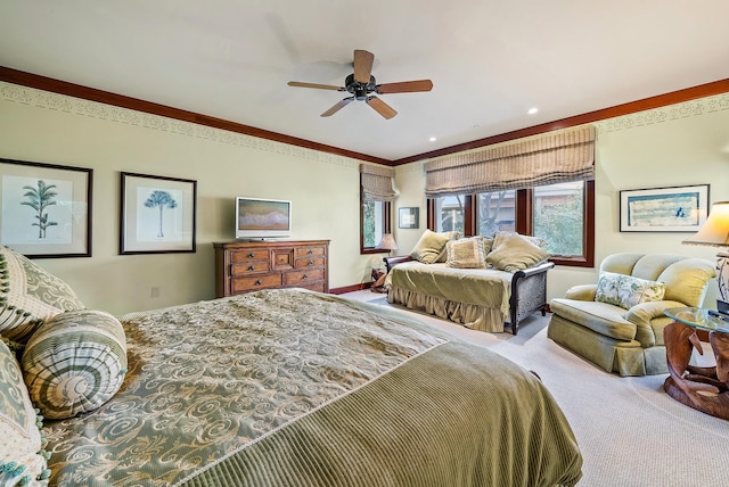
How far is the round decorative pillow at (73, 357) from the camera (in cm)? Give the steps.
Edges: (72, 310), (72, 417)
Actual size ≈ 28.2 cm
Apparent size = 417 - 310 = 107 px
Focal length ≈ 290 px
Distance from the camera = focal length · actual size / apparent size = 290 · 28.2 / 107 = 76.4 cm
